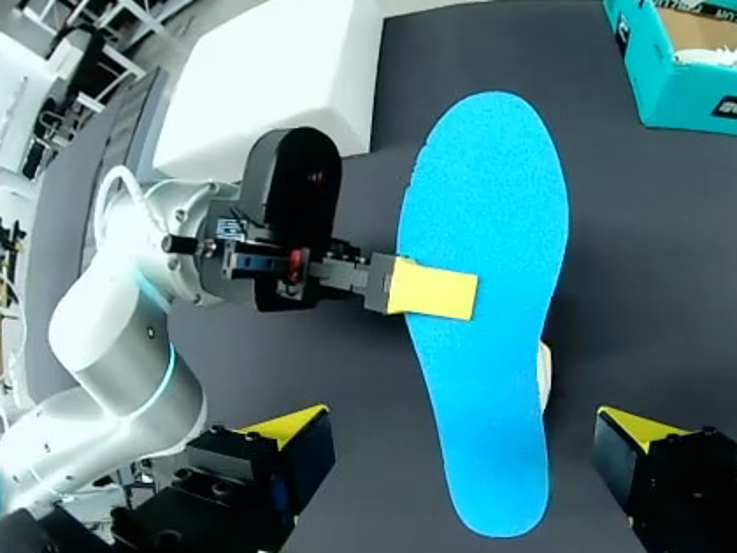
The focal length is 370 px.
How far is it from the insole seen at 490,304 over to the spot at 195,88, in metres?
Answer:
0.642 metres
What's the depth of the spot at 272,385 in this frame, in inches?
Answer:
22.0 inches
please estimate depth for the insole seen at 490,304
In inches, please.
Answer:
6.7 inches
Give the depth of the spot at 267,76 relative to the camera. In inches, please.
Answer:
18.5 inches
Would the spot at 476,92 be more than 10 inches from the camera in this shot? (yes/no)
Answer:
yes
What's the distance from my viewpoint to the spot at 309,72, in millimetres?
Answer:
434 millimetres
